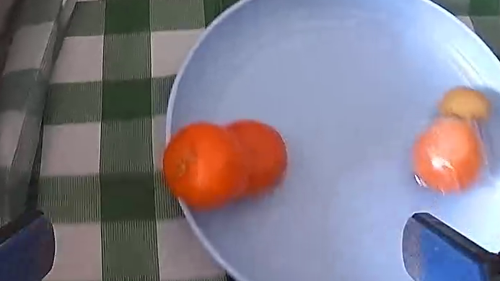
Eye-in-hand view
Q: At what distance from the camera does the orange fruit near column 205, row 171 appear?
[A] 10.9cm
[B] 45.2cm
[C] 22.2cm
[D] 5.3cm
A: C
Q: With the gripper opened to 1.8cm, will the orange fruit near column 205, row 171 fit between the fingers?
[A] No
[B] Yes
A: A
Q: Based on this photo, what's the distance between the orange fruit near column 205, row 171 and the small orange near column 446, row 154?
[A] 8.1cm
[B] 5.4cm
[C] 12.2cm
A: C
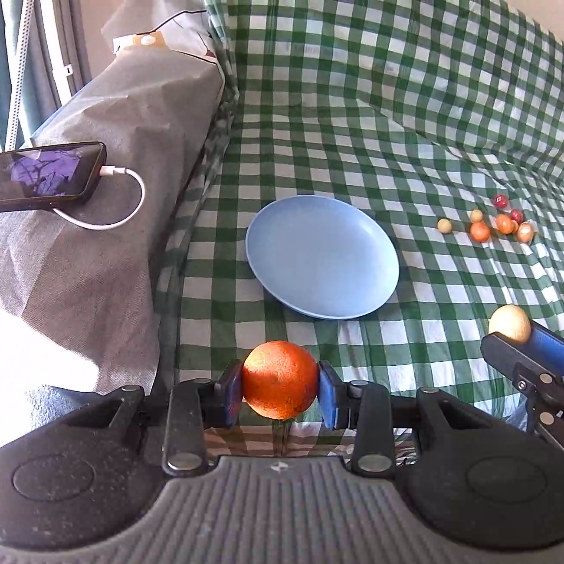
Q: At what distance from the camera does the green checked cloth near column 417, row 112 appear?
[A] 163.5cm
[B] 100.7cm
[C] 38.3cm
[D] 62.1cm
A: D
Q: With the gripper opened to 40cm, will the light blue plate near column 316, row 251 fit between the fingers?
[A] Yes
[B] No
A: A
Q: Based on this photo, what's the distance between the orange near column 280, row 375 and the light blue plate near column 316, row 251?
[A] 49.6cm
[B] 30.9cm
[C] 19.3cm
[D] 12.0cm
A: B
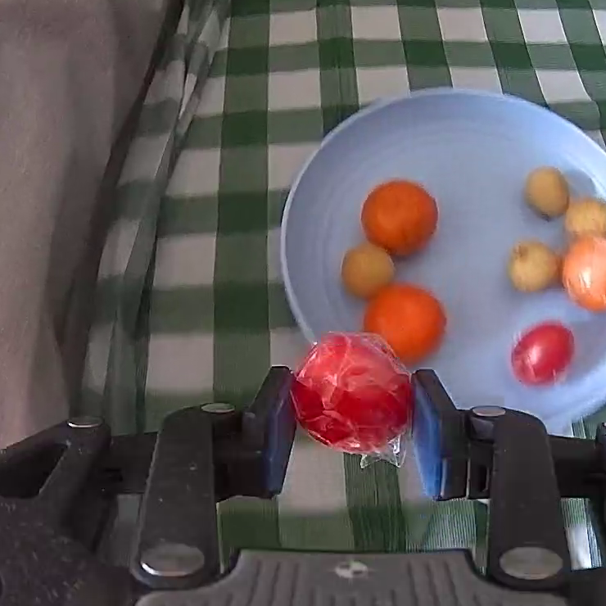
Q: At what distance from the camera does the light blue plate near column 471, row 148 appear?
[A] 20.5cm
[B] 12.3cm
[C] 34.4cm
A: C
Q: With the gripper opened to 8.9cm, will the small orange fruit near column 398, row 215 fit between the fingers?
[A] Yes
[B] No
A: A
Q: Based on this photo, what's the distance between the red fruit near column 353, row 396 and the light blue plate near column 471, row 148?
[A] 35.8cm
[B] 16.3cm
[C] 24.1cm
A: C
